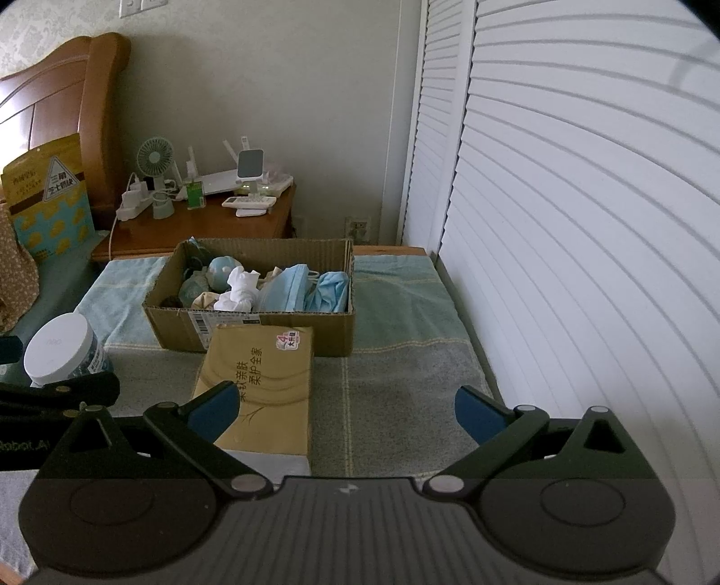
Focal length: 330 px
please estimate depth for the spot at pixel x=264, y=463 216 millimetres
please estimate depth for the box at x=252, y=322 313 millimetres
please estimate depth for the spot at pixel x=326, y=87 785 millimetres
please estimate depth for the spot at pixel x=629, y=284 159 millimetres
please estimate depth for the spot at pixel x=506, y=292 333 millimetres
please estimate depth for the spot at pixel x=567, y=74 180 millimetres
